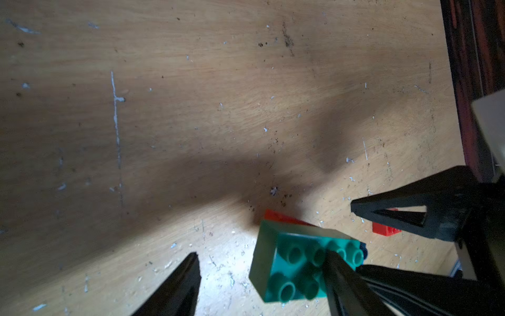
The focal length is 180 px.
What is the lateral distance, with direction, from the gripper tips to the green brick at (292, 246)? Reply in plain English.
The lateral move that lines the hand up with the green brick at (292, 246) is 18mm right.
